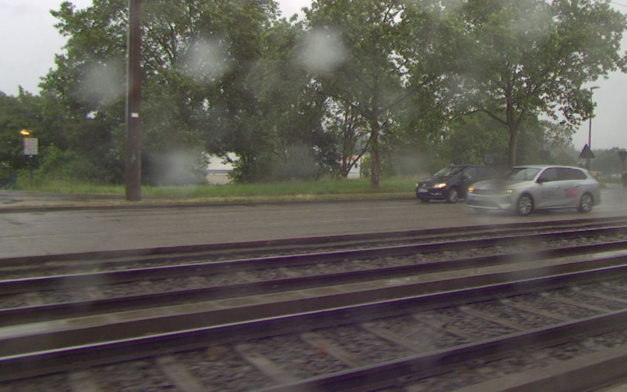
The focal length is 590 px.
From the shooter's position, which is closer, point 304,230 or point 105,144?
point 304,230

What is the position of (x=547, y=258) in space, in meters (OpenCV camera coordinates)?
(3.58, 0.90, 9.11)

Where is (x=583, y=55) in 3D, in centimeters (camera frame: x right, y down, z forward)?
(1417, -705, 3038)

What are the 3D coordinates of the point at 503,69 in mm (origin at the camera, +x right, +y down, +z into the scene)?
(10946, -6999, 33617)

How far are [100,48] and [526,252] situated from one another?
32.3 m

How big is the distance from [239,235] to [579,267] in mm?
5896

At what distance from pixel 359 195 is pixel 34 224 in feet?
43.4

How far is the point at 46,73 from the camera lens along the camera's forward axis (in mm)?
35221

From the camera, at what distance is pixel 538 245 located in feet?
37.3

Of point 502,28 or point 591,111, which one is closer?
point 502,28

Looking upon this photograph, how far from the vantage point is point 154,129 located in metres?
36.9

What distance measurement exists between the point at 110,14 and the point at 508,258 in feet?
126

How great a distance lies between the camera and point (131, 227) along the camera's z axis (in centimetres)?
1239

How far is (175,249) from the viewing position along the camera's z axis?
361 inches

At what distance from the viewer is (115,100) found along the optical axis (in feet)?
117

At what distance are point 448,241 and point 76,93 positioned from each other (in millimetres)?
30627

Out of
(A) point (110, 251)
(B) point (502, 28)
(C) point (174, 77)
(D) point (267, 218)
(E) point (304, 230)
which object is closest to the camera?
(A) point (110, 251)

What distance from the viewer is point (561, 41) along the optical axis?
3146cm

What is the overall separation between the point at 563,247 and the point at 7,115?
42.4 metres

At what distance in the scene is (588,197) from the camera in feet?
59.9

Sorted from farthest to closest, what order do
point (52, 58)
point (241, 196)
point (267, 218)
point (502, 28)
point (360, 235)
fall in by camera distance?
1. point (52, 58)
2. point (502, 28)
3. point (241, 196)
4. point (267, 218)
5. point (360, 235)

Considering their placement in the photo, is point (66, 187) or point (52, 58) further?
point (52, 58)

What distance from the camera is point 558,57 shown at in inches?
1420
